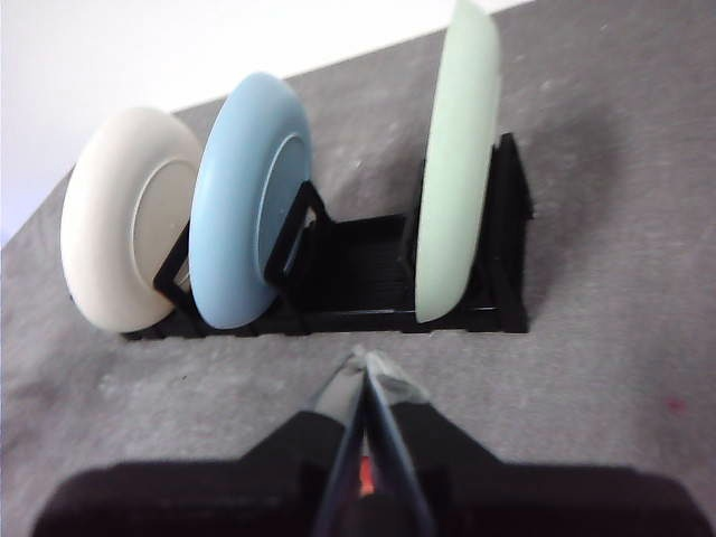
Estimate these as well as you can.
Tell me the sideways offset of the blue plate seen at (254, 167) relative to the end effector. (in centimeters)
The left-right offset of the blue plate seen at (254, 167) with respect to the end effector is 7.1 cm left.

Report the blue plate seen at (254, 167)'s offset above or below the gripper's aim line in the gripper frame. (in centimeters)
Viewed through the wrist-mounted camera, the blue plate seen at (254, 167) is displaced vertically from the gripper's boresight by 1.6 cm up.

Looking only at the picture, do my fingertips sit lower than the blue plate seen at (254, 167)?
Yes.

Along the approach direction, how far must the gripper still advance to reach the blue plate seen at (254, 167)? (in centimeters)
The remaining forward travel before the fingers are even with the blue plate seen at (254, 167) is 20.6 cm.

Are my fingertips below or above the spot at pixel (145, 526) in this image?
In the image, the fingertips are above the spot at pixel (145, 526).

